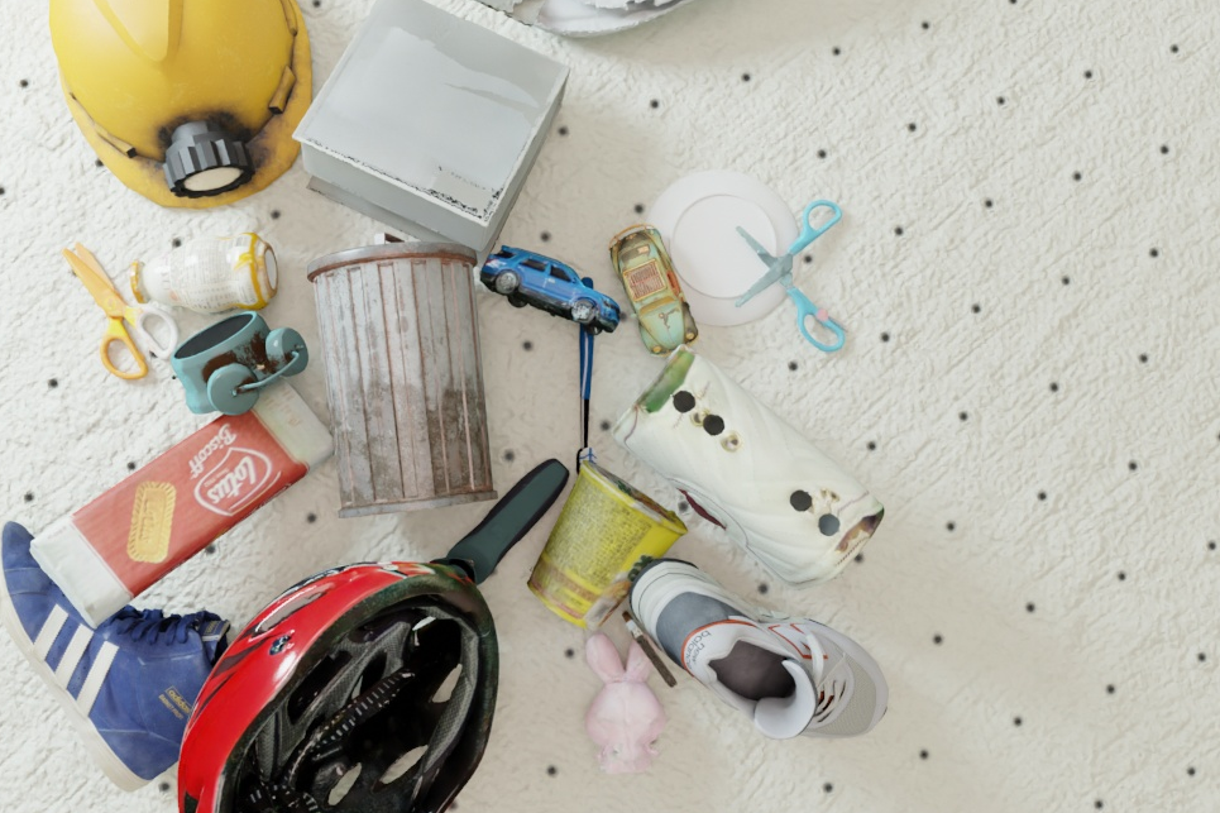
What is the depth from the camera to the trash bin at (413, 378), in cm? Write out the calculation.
Opposite edges: (388, 239), (419, 509)
Physical size across the line of sight ≈ 20.9 cm
Apparent size = √((419 − 388)² + (509 − 239)²) = 272 px
Focal length ≈ 1160 px
Depth = focal length × physical size ÷ apparent size = 1160 × 20.9 ÷ 272 = 89.1 cm
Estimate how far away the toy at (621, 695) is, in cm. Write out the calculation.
Opposite edges: (605, 635), (607, 772)
Physical size across the line of sight ≈ 10.9 cm
Apparent size = √((607 − 605)² + (772 − 635)²) = 137 px
Depth = focal length × physical size ÷ apparent size = 1160 × 10.9 ÷ 137 = 92.3 cm
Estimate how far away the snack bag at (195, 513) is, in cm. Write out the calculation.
Opposite edges: (59, 588), (310, 407)
Physical size across the line of sight ≈ 23.4 cm
Apparent size = √((310 − 59)² + (588 − 407)²) = 309 px
Depth = focal length × physical size ÷ apparent size = 1160 × 23.4 ÷ 309 = 87.8 cm
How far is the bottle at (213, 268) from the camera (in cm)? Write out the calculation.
Opposite edges: (130, 281), (278, 268)
Physical size across the line of sight ≈ 11.8 cm
Apparent size = √((278 − 130)² + (281 − 268)²) = 149 px
Depth = focal length × physical size ÷ apparent size = 1160 × 11.8 ÷ 149 = 91.9 cm
